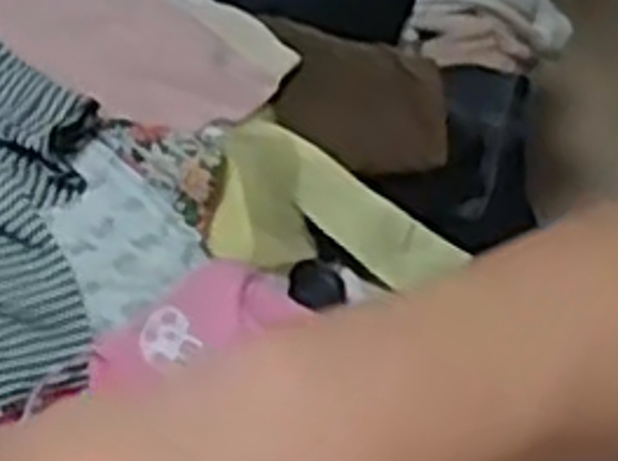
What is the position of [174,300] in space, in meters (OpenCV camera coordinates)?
(-0.097, 0.051, 0.962)

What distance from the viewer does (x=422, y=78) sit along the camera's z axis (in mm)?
1173

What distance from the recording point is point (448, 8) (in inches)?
52.74

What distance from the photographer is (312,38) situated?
3.706 feet

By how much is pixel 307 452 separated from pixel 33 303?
2.262 feet

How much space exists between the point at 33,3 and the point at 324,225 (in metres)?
0.312

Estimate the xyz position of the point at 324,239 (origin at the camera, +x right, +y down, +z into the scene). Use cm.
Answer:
(1.3, 0.8, 111.5)

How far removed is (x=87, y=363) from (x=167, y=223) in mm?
133

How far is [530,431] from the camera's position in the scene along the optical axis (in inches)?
10.74

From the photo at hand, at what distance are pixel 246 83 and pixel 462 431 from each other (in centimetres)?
84.9

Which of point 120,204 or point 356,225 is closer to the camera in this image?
point 120,204

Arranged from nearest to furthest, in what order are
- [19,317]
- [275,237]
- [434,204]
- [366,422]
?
[366,422]
[19,317]
[275,237]
[434,204]

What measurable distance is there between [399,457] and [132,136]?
785 millimetres

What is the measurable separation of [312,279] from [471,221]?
0.184 meters

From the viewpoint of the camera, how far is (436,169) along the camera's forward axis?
1.172 metres

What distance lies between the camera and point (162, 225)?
99.4 centimetres

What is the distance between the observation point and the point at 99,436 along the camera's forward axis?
0.868 ft

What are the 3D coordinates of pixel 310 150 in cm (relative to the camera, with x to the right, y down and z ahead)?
(0.1, -6.5, 110.8)

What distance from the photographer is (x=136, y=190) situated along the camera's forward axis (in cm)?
100.4

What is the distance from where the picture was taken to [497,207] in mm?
1223

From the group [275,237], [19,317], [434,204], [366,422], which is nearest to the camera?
[366,422]

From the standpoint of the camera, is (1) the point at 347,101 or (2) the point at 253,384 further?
(1) the point at 347,101

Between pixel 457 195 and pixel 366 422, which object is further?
pixel 457 195
